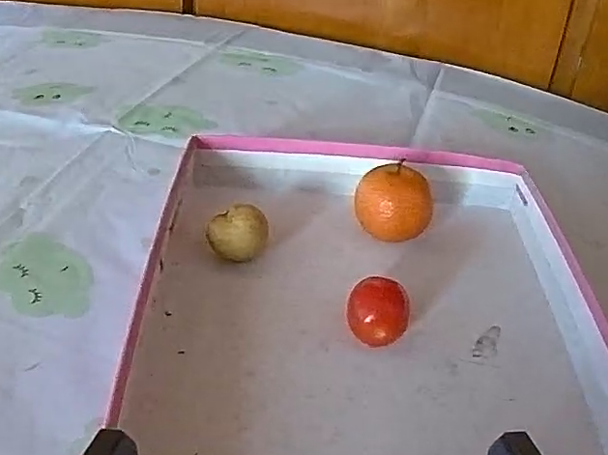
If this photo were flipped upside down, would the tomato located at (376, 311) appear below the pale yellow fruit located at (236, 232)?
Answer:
no
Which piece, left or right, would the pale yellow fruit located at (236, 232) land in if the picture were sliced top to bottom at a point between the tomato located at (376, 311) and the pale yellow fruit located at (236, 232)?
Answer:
left
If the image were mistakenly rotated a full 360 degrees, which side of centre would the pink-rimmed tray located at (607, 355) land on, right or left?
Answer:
right
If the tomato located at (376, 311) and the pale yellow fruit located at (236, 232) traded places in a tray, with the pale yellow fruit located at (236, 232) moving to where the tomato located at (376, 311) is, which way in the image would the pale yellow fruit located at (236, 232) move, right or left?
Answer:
right
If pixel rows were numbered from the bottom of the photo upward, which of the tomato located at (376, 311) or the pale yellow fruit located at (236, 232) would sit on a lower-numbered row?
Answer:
the tomato
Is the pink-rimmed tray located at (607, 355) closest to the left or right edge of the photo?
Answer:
right
